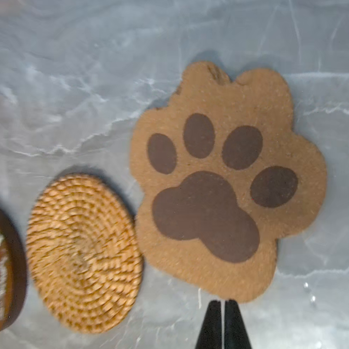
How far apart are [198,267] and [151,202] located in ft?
0.156

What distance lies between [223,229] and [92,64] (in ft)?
0.473

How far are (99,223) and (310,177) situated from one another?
0.141m

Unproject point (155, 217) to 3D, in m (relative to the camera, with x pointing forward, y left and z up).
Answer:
(0.155, 0.010, -0.025)

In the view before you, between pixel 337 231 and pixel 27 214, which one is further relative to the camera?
pixel 27 214

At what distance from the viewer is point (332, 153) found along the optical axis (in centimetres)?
10.6

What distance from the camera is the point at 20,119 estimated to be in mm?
229

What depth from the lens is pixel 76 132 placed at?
7.76 inches

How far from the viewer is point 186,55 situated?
14.9 centimetres

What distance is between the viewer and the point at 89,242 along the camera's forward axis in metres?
0.185

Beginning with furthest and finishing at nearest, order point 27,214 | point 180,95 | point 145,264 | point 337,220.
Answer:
point 27,214, point 145,264, point 180,95, point 337,220

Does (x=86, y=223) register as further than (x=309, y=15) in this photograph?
Yes

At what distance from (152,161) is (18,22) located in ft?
0.567

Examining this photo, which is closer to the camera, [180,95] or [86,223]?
[180,95]

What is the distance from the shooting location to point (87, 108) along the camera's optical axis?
191 millimetres

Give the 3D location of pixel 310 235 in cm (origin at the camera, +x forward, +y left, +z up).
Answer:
(11.3, -7.1, -3.0)

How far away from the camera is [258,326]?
0.128m

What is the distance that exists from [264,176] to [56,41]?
0.186 m

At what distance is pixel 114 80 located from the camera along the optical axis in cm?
17.8

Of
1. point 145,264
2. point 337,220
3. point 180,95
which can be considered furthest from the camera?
point 145,264

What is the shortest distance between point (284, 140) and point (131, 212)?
11.0cm

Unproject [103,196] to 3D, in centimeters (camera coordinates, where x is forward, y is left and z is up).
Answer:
(17.8, 4.6, -1.4)

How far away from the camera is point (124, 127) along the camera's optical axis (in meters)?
0.175
